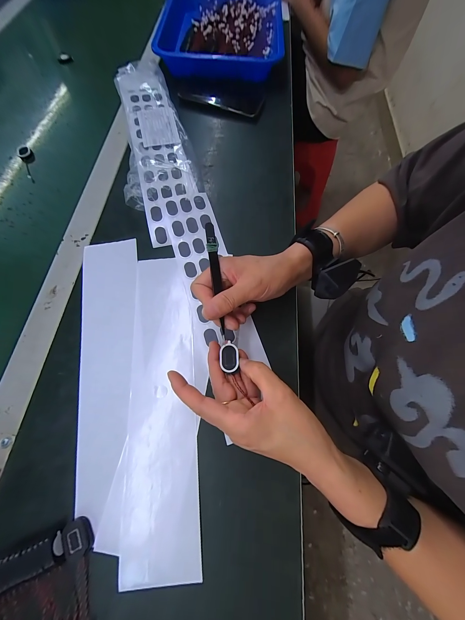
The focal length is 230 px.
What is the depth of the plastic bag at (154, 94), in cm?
42.0
